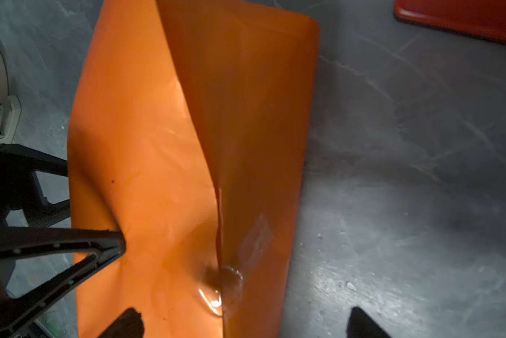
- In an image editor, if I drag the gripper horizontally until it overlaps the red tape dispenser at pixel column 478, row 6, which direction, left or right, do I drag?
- Right.
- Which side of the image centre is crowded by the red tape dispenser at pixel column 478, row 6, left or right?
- Right.
